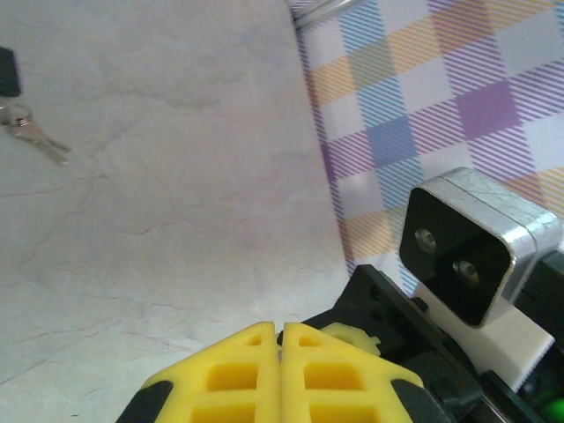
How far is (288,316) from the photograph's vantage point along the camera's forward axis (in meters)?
0.442

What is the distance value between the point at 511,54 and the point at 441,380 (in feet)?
2.264

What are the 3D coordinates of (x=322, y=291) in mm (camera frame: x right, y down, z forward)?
(72, 124, 545)

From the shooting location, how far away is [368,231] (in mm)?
728

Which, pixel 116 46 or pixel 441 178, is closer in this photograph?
pixel 441 178

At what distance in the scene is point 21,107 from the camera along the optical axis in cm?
22.4

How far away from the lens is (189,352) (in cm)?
29.4

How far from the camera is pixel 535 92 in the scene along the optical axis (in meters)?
0.588

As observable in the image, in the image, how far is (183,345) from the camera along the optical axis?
0.952ft

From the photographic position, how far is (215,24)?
45.9 centimetres

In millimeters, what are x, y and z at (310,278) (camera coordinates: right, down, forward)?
(50, 99, 519)

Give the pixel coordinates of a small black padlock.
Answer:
(7,72)

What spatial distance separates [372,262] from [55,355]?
0.613 metres

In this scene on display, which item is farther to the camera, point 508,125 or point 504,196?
point 508,125

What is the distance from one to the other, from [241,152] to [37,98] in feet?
0.779

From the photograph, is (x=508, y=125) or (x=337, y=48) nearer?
(x=508, y=125)

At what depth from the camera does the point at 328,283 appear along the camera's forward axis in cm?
56.8

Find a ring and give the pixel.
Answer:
(37, 137)

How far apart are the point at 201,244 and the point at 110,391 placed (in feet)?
0.477
